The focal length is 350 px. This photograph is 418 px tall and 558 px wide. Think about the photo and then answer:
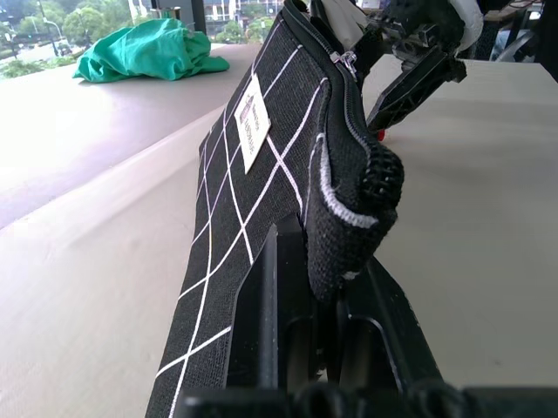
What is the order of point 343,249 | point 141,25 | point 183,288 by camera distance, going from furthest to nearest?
point 141,25
point 183,288
point 343,249

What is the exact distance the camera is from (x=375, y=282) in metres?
0.07

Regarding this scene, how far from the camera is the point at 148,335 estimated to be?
0.14 meters

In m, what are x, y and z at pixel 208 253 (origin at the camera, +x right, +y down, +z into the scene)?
(-0.032, 0.020, 0.160)

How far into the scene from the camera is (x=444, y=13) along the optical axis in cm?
20.6

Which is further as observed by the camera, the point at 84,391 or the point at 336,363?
the point at 84,391

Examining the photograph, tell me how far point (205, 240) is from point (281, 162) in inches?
2.68

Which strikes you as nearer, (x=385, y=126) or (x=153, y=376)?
(x=153, y=376)

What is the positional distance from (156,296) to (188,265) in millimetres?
22

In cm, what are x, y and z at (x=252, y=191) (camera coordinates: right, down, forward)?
(-1.1, -0.8, 14.4)

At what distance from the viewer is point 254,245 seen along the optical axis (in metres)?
0.13

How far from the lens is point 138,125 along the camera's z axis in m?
0.33

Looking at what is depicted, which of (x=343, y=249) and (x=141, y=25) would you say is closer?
(x=343, y=249)

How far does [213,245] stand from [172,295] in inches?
1.17

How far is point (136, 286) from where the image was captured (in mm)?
165

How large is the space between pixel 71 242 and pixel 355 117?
0.591 ft

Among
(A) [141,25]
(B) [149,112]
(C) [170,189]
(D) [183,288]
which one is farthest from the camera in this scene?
(A) [141,25]

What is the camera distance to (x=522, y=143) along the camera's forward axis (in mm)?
298

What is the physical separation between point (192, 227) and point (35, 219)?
101mm

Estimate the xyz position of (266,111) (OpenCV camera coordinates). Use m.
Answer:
(-0.005, -0.045, 0.155)

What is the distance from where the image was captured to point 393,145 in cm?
28.7

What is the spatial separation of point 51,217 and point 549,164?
1.189 feet

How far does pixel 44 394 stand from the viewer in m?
0.12
